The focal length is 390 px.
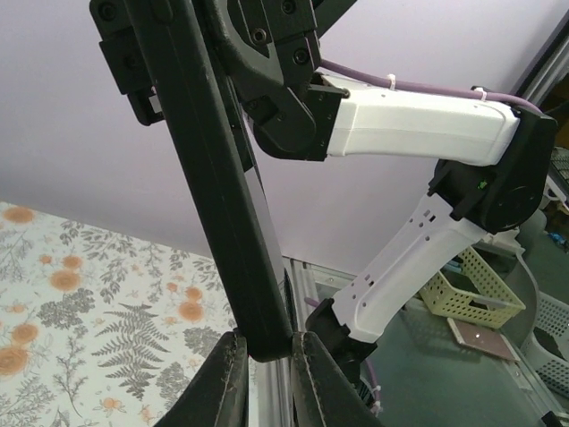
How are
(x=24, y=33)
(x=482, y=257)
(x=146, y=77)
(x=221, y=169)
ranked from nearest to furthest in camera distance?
(x=221, y=169)
(x=146, y=77)
(x=24, y=33)
(x=482, y=257)

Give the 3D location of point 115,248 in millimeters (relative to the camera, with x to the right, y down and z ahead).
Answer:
(-297, 61, 664)

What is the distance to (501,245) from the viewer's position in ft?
3.62

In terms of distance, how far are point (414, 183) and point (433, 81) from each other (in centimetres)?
20.2

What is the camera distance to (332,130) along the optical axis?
298 millimetres

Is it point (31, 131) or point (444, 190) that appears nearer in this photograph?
point (444, 190)

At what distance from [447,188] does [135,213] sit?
572 millimetres

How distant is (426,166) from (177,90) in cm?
75.2

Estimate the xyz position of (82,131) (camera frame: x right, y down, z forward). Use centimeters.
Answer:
(-35.6, -14.5, 66.0)

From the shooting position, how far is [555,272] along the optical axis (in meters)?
3.72

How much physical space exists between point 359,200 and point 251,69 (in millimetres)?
683

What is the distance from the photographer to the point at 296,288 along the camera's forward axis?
30.26 inches

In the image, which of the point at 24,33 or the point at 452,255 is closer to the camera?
the point at 452,255

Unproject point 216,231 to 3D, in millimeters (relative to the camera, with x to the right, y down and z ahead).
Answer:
(-17, 4, 93)

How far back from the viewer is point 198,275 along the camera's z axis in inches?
27.22

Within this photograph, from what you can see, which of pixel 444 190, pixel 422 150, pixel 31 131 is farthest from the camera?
pixel 31 131

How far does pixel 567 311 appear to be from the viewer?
3.931 feet

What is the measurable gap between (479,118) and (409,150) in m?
0.07

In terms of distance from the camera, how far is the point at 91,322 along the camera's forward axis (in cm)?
52.3

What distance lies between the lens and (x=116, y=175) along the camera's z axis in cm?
70.7

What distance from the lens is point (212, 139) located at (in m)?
0.09

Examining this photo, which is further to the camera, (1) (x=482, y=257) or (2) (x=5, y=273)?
(1) (x=482, y=257)

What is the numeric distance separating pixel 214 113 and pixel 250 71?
53 millimetres
